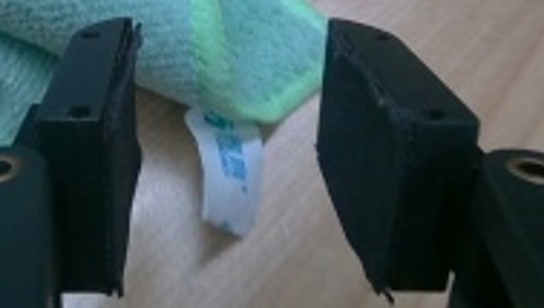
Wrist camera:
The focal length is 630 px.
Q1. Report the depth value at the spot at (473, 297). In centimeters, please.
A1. 8.1cm

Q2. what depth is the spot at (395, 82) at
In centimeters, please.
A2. 8.7cm

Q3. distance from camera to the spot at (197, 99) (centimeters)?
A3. 13.9cm

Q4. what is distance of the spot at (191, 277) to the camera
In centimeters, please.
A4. 14.0cm

